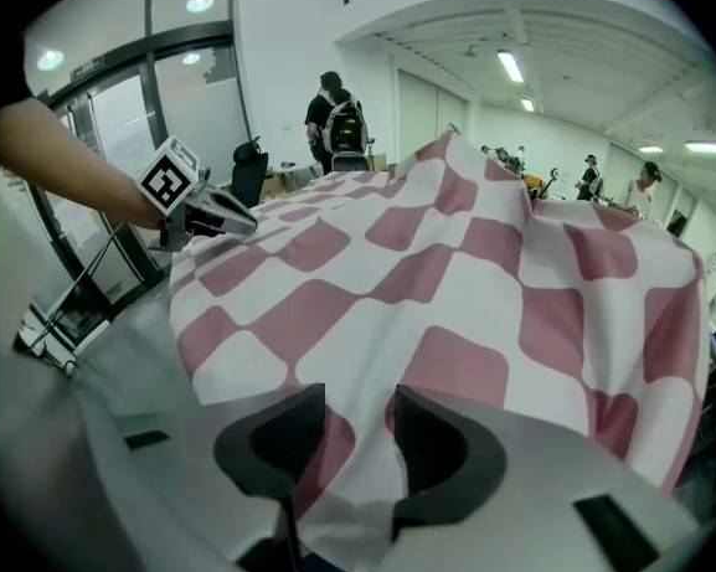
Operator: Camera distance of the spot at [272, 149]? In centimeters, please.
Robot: Roughly 182.9 centimeters
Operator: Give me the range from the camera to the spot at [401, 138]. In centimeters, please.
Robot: Roughly 304.0 centimeters
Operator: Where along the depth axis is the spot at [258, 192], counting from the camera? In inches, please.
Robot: Roughly 46.5 inches
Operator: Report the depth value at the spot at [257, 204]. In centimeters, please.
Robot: Roughly 121.3 centimeters
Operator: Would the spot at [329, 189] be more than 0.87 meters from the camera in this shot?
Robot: No
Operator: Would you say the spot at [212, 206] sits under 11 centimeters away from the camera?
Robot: No
